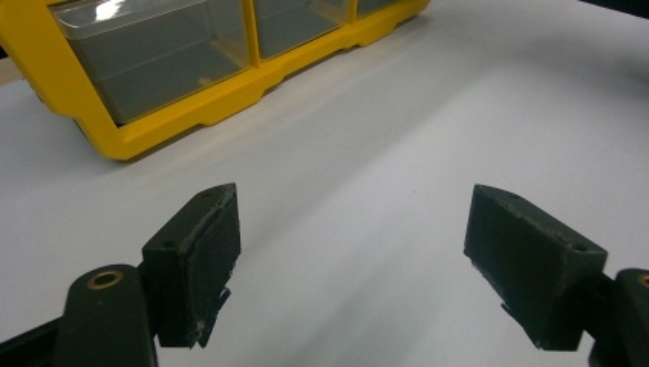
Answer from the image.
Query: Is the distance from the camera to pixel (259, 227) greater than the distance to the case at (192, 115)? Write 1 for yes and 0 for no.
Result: 0
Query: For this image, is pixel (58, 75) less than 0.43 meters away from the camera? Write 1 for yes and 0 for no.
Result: 1
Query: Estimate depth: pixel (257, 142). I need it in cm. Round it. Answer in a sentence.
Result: Seen from the camera, pixel (257, 142) lies at a depth of 27 centimeters.
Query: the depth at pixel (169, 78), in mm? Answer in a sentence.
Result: Seen from the camera, pixel (169, 78) lies at a depth of 234 millimeters.
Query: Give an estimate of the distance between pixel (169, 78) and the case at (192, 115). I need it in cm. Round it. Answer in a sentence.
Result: Between pixel (169, 78) and the case at (192, 115), the distance is 3 centimeters.
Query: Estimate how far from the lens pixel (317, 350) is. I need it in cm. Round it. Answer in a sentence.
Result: Seen from the camera, pixel (317, 350) lies at a depth of 17 centimeters.
